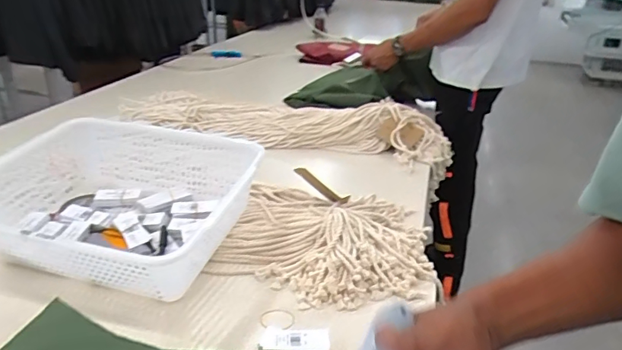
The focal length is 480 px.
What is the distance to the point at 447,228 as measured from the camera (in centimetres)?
149.9

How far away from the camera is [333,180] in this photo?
1.186m

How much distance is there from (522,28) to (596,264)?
1.205 metres

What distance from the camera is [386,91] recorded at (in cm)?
162.9

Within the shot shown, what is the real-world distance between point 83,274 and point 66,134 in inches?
12.03

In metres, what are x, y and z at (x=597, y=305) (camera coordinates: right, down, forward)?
(0.220, 0.100, 0.357)

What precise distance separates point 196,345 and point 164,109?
0.926 metres

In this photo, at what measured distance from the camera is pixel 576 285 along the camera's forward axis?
1.169 feet

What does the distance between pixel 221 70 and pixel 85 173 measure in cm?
125.1

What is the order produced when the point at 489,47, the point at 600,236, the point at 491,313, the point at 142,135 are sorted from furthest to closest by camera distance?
the point at 489,47 → the point at 142,135 → the point at 600,236 → the point at 491,313

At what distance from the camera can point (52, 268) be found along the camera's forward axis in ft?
2.433

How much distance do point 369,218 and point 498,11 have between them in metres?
0.769

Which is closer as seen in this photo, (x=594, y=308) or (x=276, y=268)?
(x=594, y=308)

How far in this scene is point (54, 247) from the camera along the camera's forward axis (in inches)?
25.48

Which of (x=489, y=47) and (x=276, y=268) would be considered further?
(x=489, y=47)

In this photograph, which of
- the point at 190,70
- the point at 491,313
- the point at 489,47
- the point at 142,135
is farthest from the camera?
the point at 190,70

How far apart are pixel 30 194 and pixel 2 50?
3.557ft

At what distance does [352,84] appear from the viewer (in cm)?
174.8

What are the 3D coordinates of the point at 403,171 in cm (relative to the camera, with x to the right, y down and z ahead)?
(22.9, -0.9, 117.1)

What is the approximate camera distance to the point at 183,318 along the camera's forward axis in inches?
26.59

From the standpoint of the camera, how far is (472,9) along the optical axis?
51.51 inches

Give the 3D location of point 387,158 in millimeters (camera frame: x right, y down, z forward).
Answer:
(200, -42, 1235)

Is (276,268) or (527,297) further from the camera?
(276,268)
